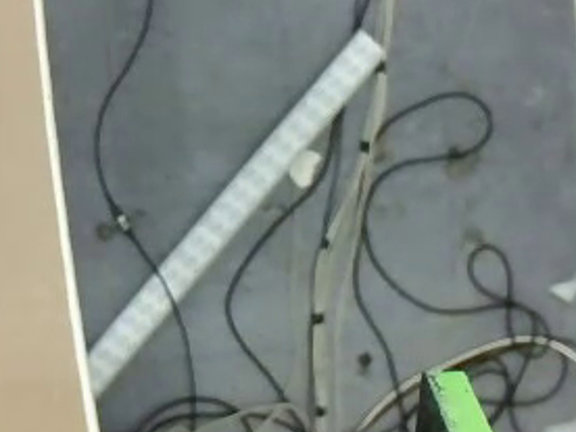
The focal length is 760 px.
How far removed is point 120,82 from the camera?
125.2 centimetres

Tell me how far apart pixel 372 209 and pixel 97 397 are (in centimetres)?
59.8

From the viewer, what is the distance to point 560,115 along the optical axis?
1.42m

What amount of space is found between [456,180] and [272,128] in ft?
1.18

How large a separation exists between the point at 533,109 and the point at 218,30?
619 mm

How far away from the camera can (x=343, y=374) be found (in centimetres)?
137.9

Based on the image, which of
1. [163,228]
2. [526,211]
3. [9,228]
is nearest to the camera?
[9,228]

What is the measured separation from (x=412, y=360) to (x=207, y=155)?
0.54 m

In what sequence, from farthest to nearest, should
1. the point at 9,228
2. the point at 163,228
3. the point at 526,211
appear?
the point at 526,211
the point at 163,228
the point at 9,228

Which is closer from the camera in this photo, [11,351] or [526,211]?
[11,351]

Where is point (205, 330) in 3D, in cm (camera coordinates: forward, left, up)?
(132.4, 14.4, -20.3)

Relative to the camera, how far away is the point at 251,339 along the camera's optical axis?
134.1 centimetres

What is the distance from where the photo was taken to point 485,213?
1.41 m

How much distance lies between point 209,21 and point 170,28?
69 mm

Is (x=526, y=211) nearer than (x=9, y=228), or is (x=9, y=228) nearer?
(x=9, y=228)

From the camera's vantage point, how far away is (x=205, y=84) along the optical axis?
4.200 ft

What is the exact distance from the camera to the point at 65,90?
1235mm

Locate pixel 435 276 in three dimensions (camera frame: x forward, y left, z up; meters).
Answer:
(1.398, -0.275, -0.113)

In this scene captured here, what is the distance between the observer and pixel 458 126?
138.1 cm

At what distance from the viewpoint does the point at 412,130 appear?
1.36 m

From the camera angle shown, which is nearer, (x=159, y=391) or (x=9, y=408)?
(x=9, y=408)

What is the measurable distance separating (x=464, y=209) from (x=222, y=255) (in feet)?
1.51

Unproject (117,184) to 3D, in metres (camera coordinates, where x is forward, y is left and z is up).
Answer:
(1.270, 0.289, 0.053)
